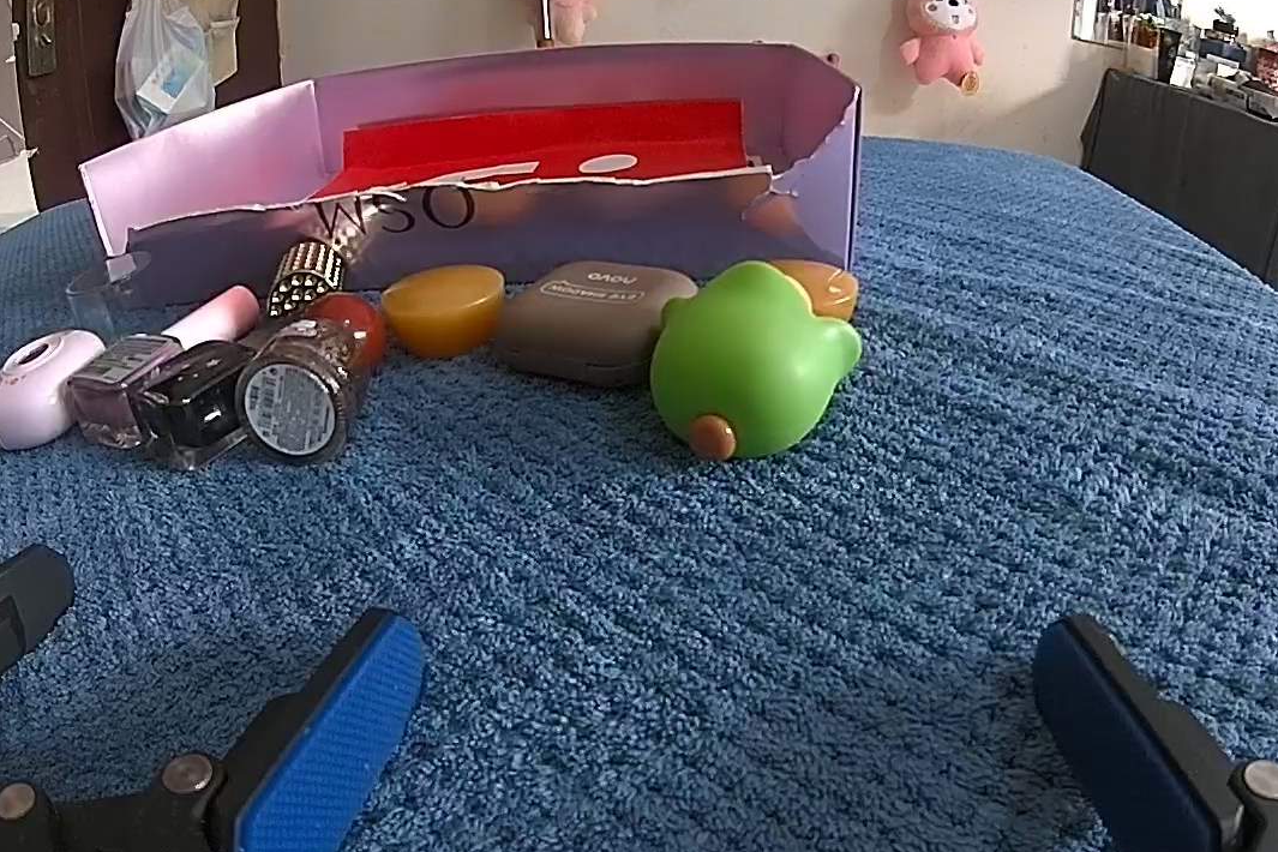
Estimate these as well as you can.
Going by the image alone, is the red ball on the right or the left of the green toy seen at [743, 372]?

Left.

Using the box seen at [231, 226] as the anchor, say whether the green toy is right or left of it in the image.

Right.

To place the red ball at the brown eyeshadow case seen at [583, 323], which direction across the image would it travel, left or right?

Right.

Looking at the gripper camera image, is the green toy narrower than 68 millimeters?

Yes.

